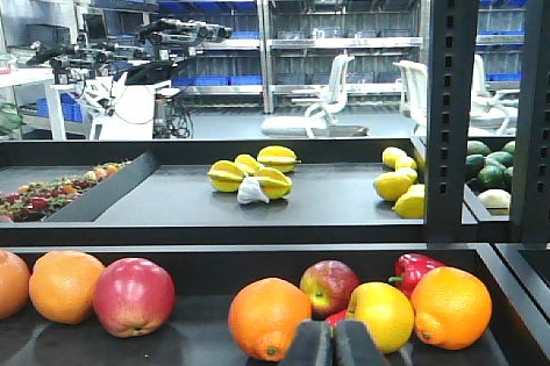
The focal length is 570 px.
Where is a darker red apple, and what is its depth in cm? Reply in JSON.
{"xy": [135, 289], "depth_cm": 68.6}
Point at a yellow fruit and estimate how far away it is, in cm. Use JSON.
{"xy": [225, 173], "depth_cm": 132.3}
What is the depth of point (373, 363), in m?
0.097
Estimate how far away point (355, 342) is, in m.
0.105
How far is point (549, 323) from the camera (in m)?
0.622
